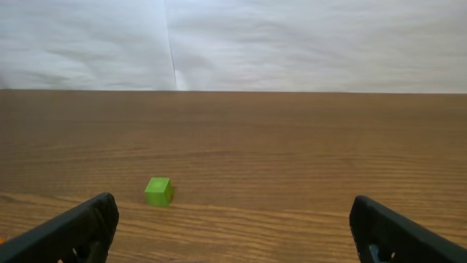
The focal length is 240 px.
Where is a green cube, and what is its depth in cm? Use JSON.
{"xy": [159, 190], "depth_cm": 31.1}
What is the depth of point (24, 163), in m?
0.41
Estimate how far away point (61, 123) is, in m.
0.53
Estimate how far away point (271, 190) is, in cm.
33.6
